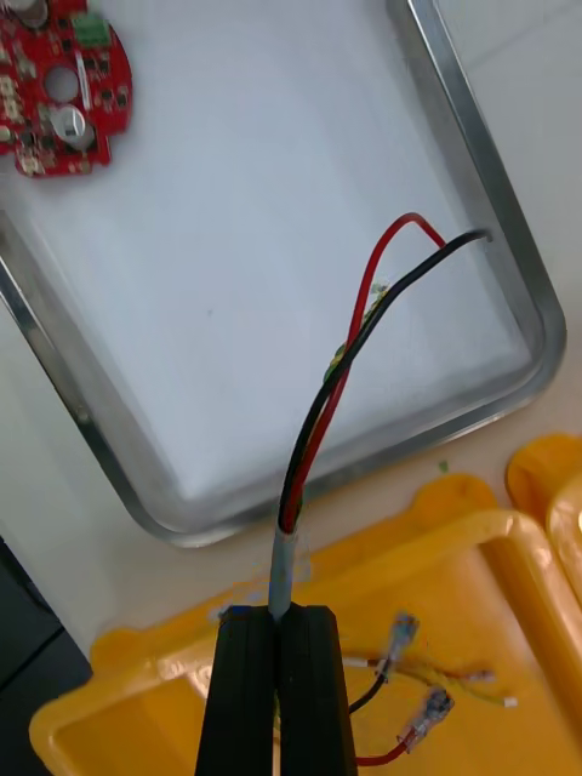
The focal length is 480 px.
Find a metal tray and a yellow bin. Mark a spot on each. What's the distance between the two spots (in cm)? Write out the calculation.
Metal tray: at (435, 147), depth ≈ 25.1 cm
Yellow bin: at (472, 580), depth ≈ 30.2 cm
Gap in the image plane ≈ 25.3 cm
Depth gap = 30.2 − 25.1 = 5.1 cm
Straight-line distance = √(gap in the image plane² + depth gap²) = √(25.3² + 5.1²) = 25.8 cm
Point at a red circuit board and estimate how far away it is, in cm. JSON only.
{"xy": [103, 74], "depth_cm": 25.1}
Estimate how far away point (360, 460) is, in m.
0.261
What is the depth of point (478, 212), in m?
0.248
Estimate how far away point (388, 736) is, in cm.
32.8
